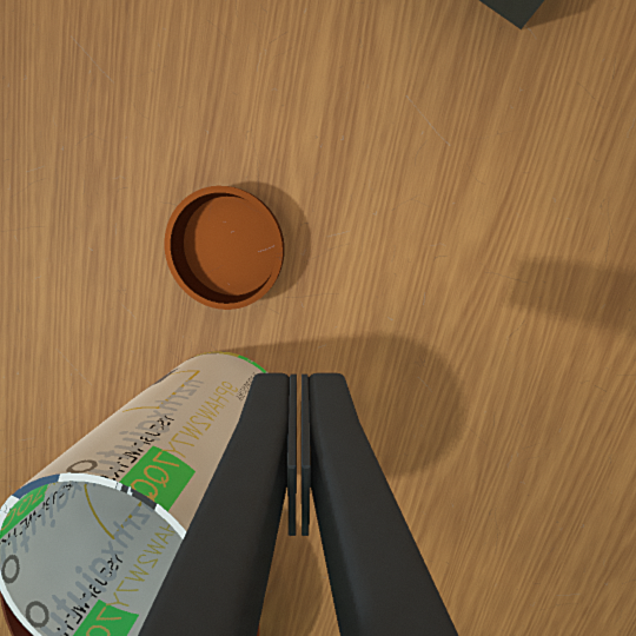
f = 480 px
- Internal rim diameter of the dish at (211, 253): 5 cm
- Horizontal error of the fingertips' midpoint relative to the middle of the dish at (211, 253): 6 cm
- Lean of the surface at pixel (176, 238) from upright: 9 degrees
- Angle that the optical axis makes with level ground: 73 degrees
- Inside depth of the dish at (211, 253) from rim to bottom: 1 cm
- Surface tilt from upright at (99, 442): 0 degrees
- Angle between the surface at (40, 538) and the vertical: 0 degrees
